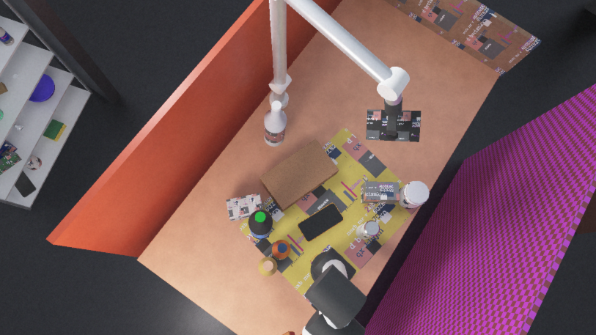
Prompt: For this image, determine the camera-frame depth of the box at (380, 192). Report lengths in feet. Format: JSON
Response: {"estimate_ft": 4.8}

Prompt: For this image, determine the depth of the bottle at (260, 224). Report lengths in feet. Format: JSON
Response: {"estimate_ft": 4.0}

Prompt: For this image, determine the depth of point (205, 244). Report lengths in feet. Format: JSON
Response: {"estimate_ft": 4.7}

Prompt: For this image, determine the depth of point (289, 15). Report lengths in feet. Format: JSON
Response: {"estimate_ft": 4.6}

